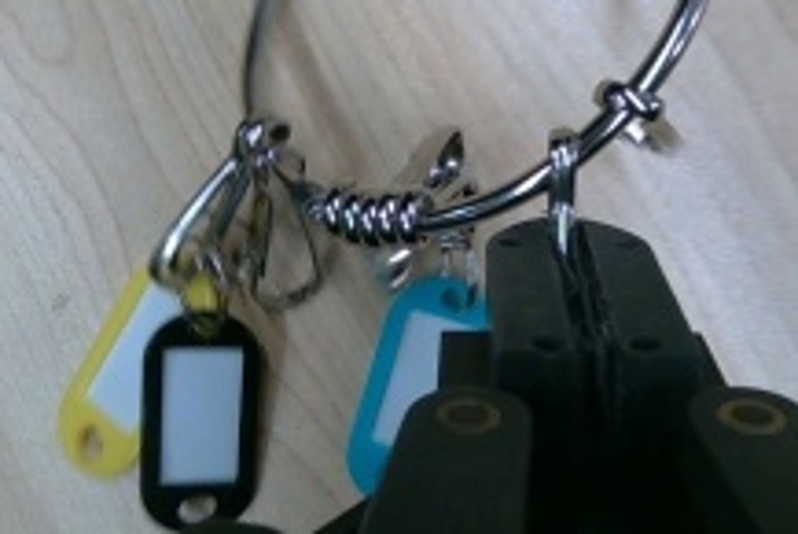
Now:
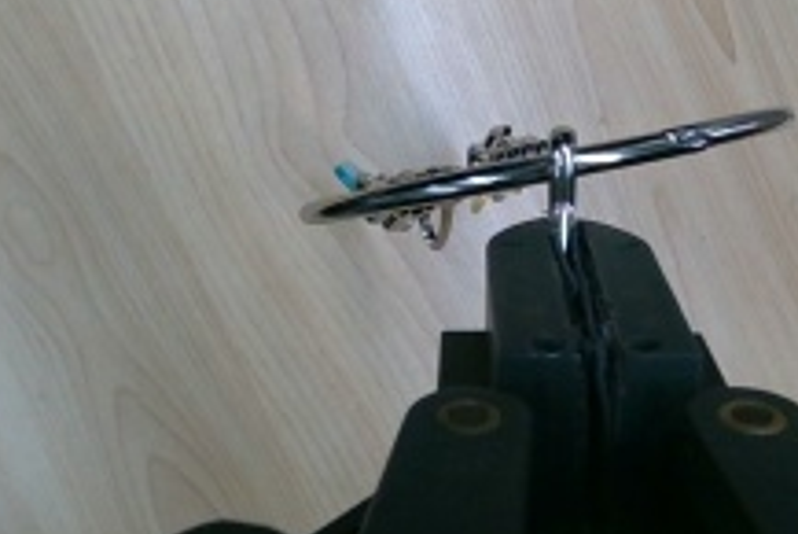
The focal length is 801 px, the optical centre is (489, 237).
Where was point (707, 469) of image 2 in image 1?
on the gripper
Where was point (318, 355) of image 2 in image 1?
hidden
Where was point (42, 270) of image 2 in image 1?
[52, 74]
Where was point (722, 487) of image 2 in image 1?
on the gripper
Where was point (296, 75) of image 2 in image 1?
out of view
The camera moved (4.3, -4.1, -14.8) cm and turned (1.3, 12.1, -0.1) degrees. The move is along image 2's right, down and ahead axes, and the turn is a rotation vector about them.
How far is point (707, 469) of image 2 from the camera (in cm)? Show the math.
In image 1: it moves with the camera, so can't triangulate
Estimated depth ~ 6.7 cm
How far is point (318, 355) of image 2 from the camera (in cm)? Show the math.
In image 1: hidden, so can't triangulate
Estimated depth ~ 30.7 cm
